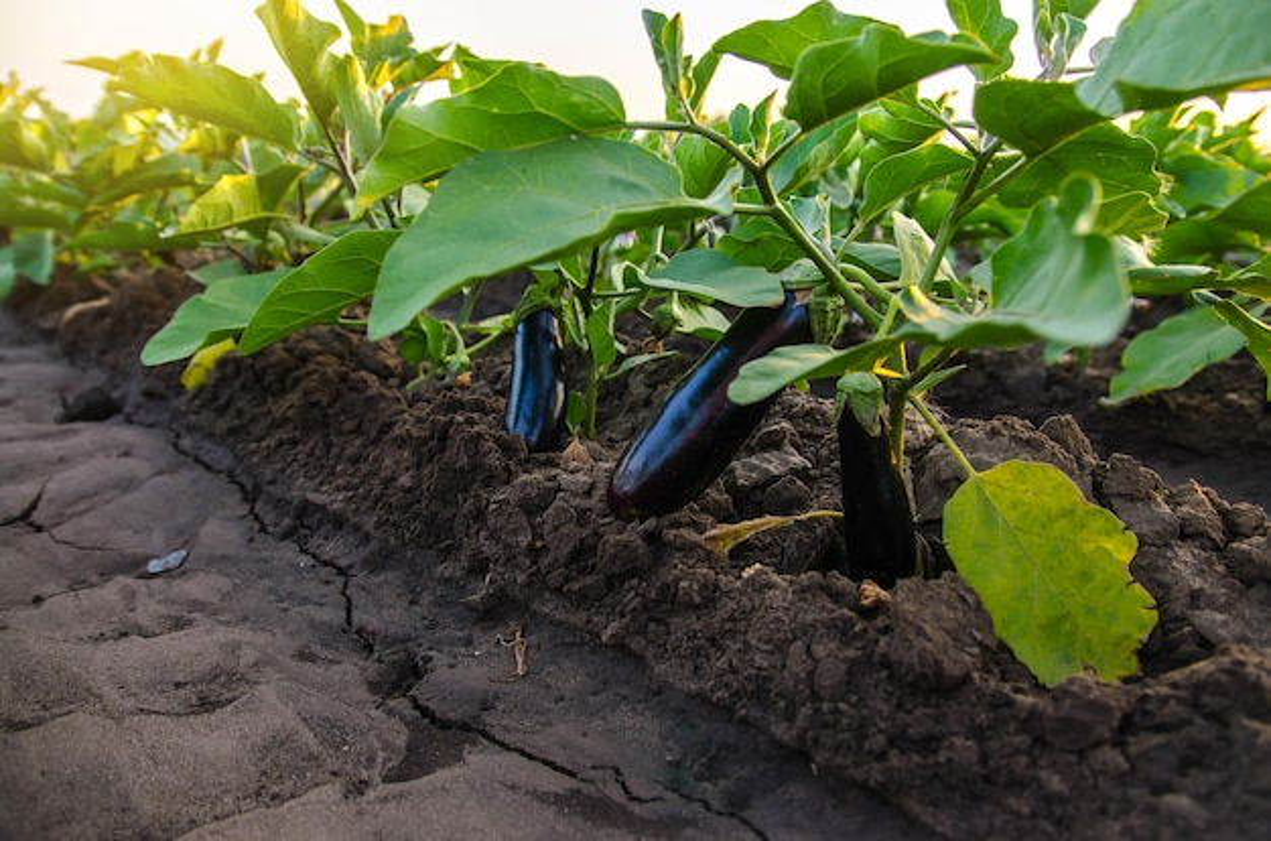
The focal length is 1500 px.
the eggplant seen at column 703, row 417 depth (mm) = 933
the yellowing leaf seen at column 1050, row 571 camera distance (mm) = 827
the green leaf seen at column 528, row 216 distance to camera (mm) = 789
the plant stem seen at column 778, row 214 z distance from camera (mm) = 859
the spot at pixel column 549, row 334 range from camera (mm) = 1158
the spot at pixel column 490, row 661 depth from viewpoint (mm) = 969
